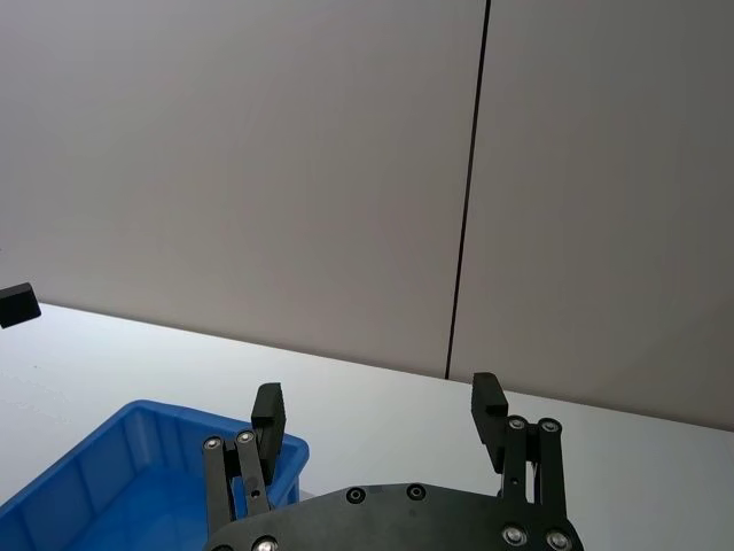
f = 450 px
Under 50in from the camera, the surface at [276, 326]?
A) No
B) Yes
B) Yes
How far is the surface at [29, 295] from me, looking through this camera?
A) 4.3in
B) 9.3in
B) 9.3in
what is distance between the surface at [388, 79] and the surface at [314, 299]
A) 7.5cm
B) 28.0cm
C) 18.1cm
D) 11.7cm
B) 28.0cm
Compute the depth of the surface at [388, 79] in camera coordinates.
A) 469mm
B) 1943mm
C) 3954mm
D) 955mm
A) 469mm
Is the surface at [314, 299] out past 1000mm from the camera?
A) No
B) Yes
A) No
